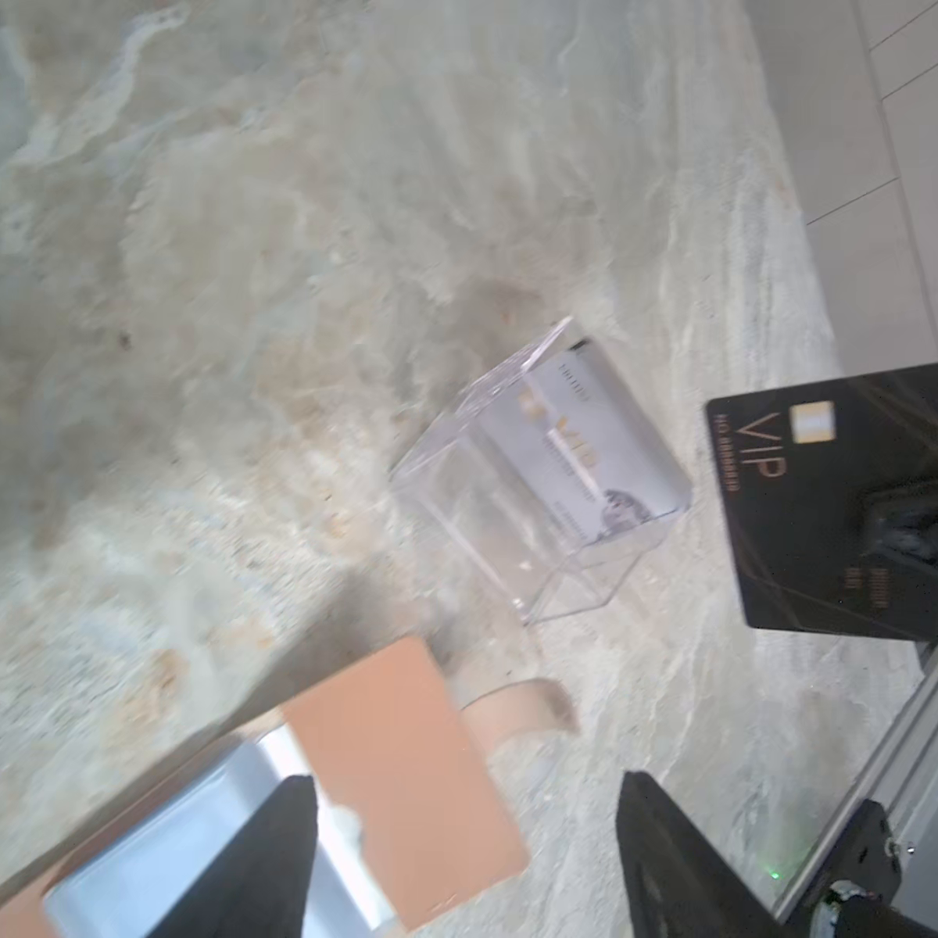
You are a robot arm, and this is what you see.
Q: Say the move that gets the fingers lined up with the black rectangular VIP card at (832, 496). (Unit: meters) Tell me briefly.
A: 0.109 meters right and 0.016 meters up, then it's aligned.
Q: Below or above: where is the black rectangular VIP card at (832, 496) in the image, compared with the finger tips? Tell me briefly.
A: In the image, the black rectangular VIP card at (832, 496) is above the finger tips.
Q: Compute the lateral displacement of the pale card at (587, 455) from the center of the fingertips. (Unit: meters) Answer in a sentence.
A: My estimate is 0.055 meters right.
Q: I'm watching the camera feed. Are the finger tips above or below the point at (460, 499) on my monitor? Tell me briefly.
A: In the frame, the finger tips are below the point at (460, 499).
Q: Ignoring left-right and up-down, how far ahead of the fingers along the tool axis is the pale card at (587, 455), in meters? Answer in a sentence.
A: I'd say 0.166 meters.
